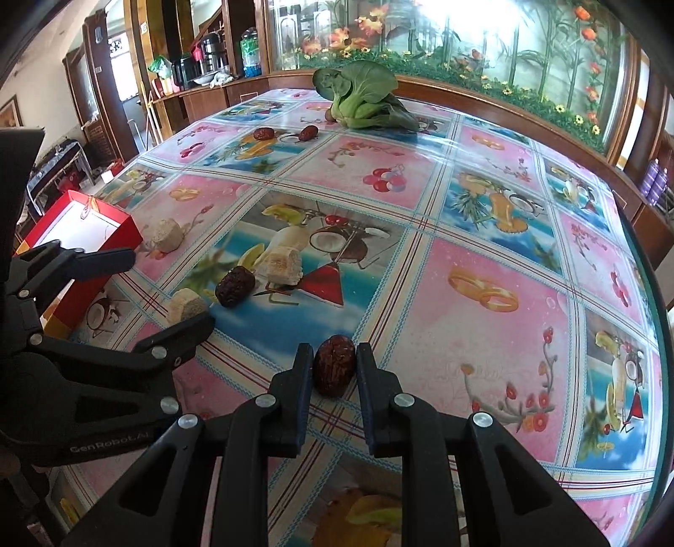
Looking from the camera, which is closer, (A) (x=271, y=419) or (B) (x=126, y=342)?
(A) (x=271, y=419)

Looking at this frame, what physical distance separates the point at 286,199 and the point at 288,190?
14mm

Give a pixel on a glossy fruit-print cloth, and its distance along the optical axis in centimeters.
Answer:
(485,274), 15.5 centimeters

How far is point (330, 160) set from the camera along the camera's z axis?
0.811ft

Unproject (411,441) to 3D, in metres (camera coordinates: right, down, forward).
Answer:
(0.021, 0.043, 0.060)

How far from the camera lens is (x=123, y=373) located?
0.238ft

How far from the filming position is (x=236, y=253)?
17.2 cm

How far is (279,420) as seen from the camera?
0.242 feet

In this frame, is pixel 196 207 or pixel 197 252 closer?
pixel 197 252

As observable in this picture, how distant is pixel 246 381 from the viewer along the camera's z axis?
118 mm

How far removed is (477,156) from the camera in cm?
26.9

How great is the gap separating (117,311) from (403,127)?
37.4cm

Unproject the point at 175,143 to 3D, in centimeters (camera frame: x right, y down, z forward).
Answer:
(-25.6, -22.8, 31.7)

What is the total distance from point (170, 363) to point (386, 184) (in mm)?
212

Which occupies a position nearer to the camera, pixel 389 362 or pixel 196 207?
pixel 389 362

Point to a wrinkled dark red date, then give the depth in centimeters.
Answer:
(335, 364), 11.4 centimeters

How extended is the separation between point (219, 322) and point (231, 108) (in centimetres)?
47.8

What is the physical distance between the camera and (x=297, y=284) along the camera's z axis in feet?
0.51

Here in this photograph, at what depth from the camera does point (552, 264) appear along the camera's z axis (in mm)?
161
